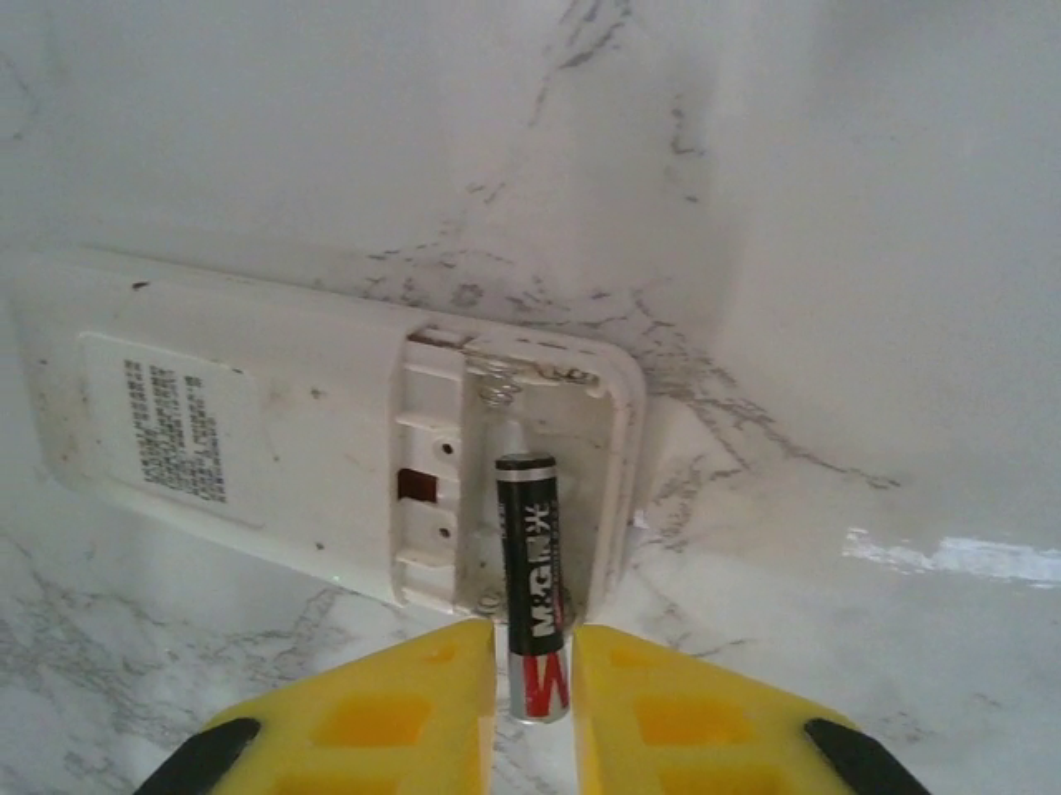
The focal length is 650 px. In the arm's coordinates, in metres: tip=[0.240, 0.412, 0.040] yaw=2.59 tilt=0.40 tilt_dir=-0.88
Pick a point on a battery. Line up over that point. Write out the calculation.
Battery: at (528, 505)
Where the gripper would land: (558, 616)
Offset right in the picture ≈ -0.005 m
Offset up in the picture ≈ 0.018 m
Picture right, in the arm's axes = (cos(yaw), sin(yaw)) = (cos(2.59), sin(2.59)) = (-0.852, 0.524)
Picture up, in the arm's axes = (-sin(yaw), cos(yaw)) = (-0.524, -0.852)
Move = offset right · picture right + offset up · picture up = -0.005 · (-0.852, 0.524) + 0.018 · (-0.524, -0.852) = (-0.005, -0.018) m
Goal = tip + move = (0.240, 0.412) + (-0.005, -0.018) = (0.235, 0.394) m
Distance to move = √((-0.005)² + (-0.018)²) = 0.019 m
Lined up before moving (within 0.02 m)? 0.019 < 0.02, so yes
